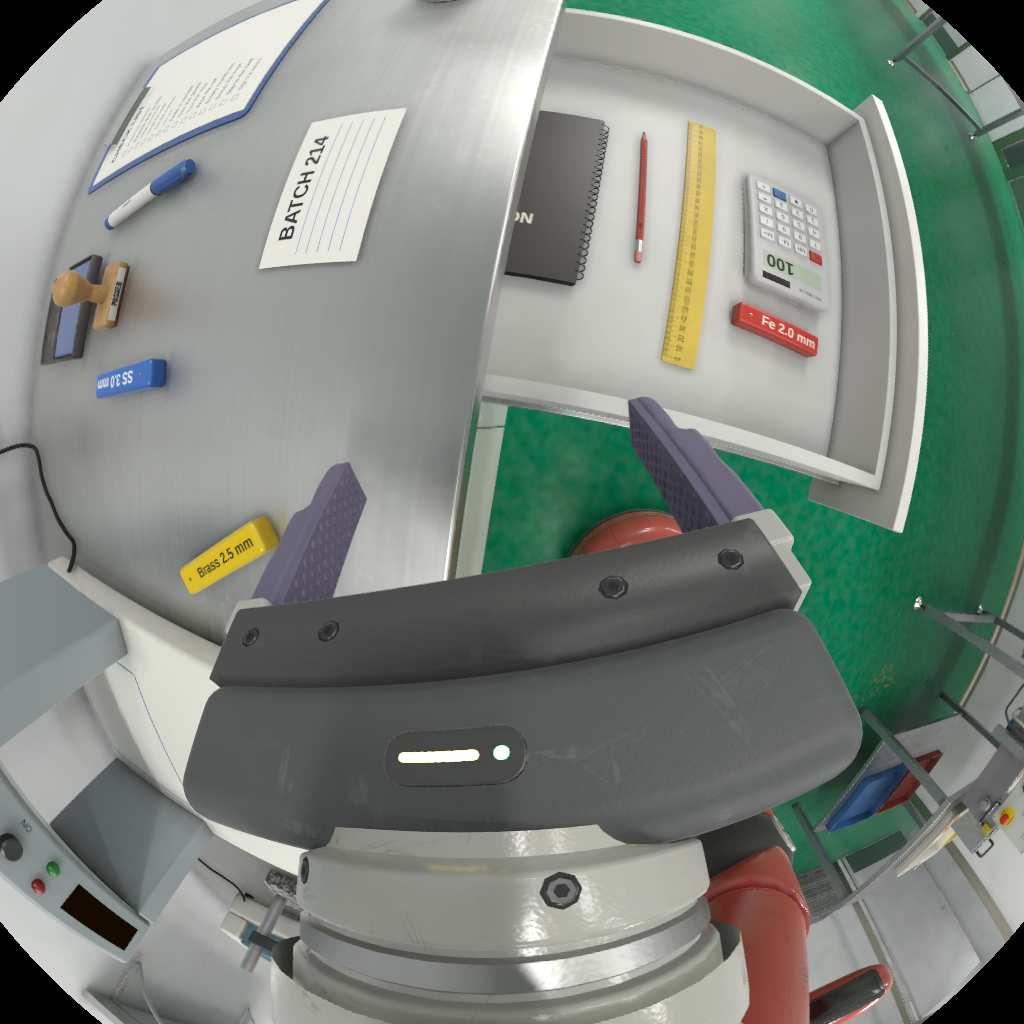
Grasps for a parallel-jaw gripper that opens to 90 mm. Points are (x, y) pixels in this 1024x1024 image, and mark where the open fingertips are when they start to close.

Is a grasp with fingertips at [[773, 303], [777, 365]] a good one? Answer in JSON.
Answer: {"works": true}

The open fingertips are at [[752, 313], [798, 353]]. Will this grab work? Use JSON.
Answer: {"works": false, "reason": "too_narrow"}

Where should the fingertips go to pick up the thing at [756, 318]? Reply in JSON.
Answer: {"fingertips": [[769, 351], [774, 313]]}

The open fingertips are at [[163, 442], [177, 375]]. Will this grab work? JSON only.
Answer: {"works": false, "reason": "misses"}

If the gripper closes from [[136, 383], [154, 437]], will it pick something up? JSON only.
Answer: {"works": false, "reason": "finger_hits_object"}

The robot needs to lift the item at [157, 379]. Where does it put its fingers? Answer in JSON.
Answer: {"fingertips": [[133, 407], [135, 354]]}

